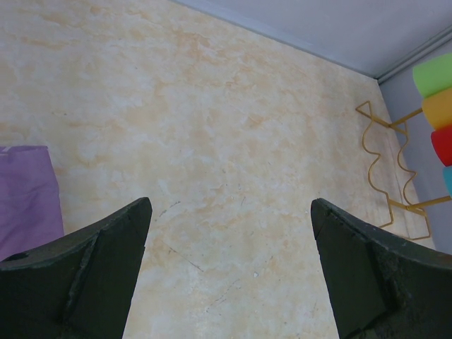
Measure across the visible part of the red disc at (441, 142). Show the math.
True size ~ 6.5 cm
Edge pixels: (441, 128), (441, 161)
Size in the image = 161 - 128 = 33 px
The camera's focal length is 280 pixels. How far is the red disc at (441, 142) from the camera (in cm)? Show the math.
Depth = focal length * true size / size in the image = 280 * 6.5 / 33 = 55.2 cm
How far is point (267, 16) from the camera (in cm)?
66.1
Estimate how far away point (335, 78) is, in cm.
77.1
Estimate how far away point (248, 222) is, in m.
0.465
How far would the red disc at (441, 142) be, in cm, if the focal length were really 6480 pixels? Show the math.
Depth = focal length * true size / size in the image = 6480 * 6.5 / 33 = 1276.4 cm
